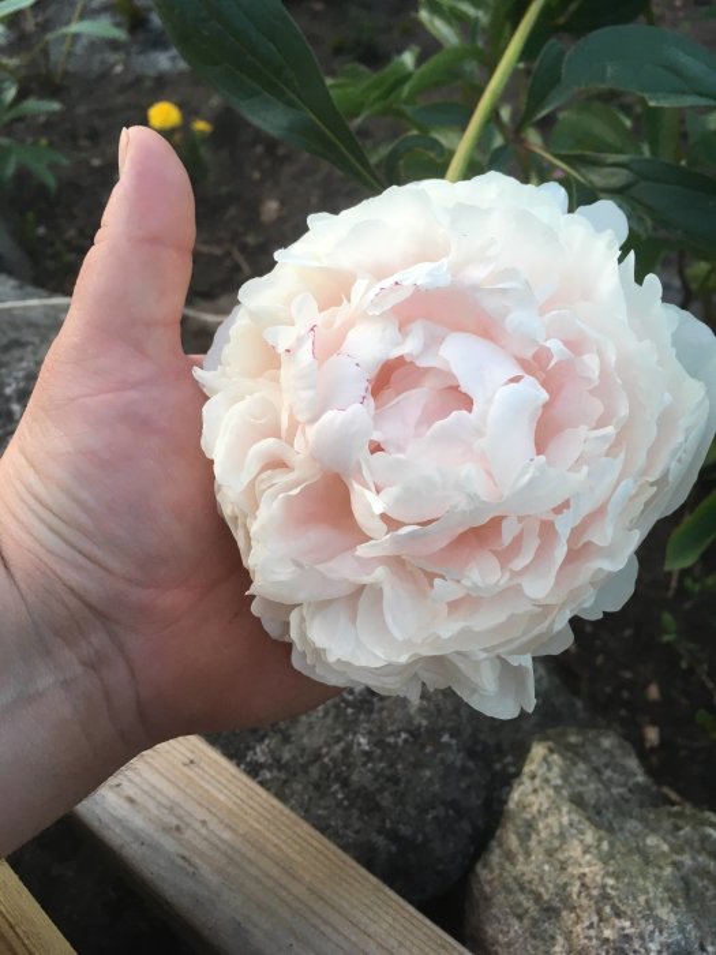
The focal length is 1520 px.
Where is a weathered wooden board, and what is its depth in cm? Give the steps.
Location: (247, 862)
Edges: (102, 786), (454, 952)
Span in the image = sqrt((454 - 102)^2 + (952 - 786)^2) = 389 px
Real span ≈ 14.4 cm
Distance from the camera = focal length * real span / span in the image = 1520 * 14.4 / 389 = 56.3 cm
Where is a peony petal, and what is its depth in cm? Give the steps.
Location: (513, 430)
Edges: (502, 491), (524, 378)
Span in the image = sqrt((524 - 502)^2 + (491 - 378)^2) = 115 px
Real span ≈ 3.2 cm
Distance from the camera = focal length * real span / span in the image = 1520 * 3.2 / 115 = 42.3 cm
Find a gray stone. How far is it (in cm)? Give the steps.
Location: (400, 776)
Edges: (231, 757), (583, 722)
Span in the image = sqrt((583 - 231)^2 + (757 - 722)^2) = 354 px
Real span ≈ 15.2 cm
Distance from the camera = focal length * real span / span in the image = 1520 * 15.2 / 354 = 65.3 cm
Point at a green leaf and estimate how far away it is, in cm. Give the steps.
Location: (544, 83)
Edges: (523, 127), (557, 41)
Span in the image = sqrt((557 - 523)^2 + (127 - 41)^2) = 92 px
Real span ≈ 3.5 cm
Distance from the camera = focal length * real span / span in the image = 1520 * 3.5 / 92 = 57.8 cm
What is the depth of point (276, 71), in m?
0.567
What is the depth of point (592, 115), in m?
0.729
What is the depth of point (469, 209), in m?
0.449
